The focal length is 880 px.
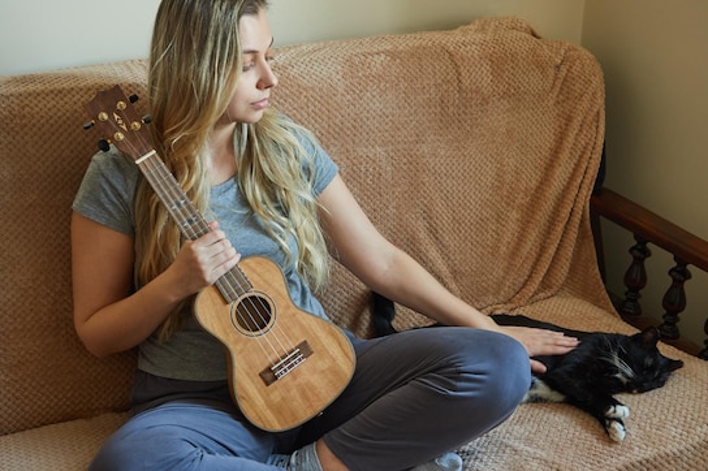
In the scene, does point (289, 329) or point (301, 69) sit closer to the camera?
point (289, 329)

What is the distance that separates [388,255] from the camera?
169 centimetres

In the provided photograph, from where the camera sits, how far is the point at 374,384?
5.01 feet

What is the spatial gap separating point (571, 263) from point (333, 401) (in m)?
0.80

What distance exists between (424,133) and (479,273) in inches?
13.3

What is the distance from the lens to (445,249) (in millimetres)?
1908

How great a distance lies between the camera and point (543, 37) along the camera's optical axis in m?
2.17

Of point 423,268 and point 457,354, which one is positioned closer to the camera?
point 457,354

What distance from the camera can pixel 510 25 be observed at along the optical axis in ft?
6.57

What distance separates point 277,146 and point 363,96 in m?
0.31

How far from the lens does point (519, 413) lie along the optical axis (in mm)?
1643

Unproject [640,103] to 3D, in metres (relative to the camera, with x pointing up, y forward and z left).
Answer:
(0.31, 2.10, -0.68)

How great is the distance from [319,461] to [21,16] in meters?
1.05

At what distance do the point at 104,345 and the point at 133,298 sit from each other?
0.46 feet

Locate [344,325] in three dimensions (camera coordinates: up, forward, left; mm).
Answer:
(-188, 1831, 20)

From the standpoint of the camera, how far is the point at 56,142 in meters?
1.60

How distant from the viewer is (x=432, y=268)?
6.21 feet

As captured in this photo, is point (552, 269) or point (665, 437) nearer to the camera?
point (665, 437)

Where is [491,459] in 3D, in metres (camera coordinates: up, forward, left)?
(-0.38, 1.50, -0.23)

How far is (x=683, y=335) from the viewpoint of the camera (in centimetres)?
211

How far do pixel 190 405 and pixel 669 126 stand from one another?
1.27 m
